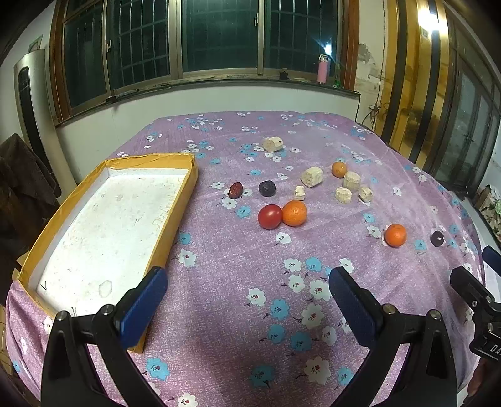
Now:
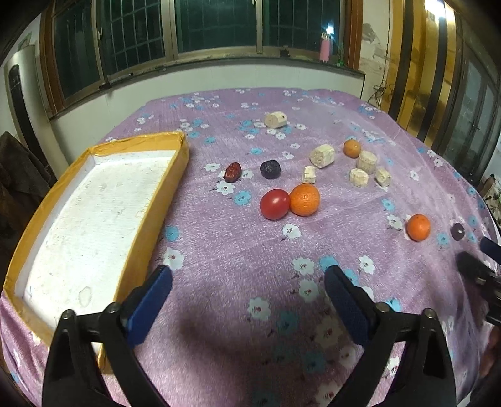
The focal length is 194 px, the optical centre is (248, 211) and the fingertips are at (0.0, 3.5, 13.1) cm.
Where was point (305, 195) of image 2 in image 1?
[294, 209]
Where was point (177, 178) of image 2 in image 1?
[188, 194]
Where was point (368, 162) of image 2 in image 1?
[352, 181]
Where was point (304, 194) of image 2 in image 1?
[294, 208]
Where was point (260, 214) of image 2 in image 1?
[258, 224]
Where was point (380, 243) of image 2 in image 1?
[359, 249]
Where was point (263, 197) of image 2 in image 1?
[260, 211]
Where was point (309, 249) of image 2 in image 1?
[297, 252]
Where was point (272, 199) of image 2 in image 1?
[268, 213]
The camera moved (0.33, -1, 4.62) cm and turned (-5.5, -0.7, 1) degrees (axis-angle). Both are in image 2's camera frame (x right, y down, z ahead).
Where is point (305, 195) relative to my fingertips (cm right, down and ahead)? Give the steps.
In image 1: (294, 209)
Lens distortion: small
With the camera's turn undone = (294, 209) rotated by (5.5, 0.7, -1) degrees = (297, 189)
Disparity in x = 297 − 305 = -8 px, too small to triangulate
Depth by eye ≈ 18.5 cm
Right of the camera ≈ 5.7 cm
Down from the camera ≈ -1.6 cm
Offset = (right, down, depth) − fingertips = (5.7, -1.6, 18.5) − (0.0, 3.5, 13.1) = (5.7, -5.1, 5.4) cm
Would closing now pinch that exact spot? no
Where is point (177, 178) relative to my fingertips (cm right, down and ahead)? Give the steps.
In image 1: (188, 194)
Lens distortion: too large to triangulate
Depth by eye ≈ 22.7 cm
Right of the camera ≈ -8.8 cm
Down from the camera ≈ -4.1 cm
Offset = (right, down, depth) − fingertips = (-8.8, -4.1, 22.7) − (0.0, 3.5, 13.1) = (-8.8, -7.6, 9.6) cm
Would closing now pinch that exact spot? no
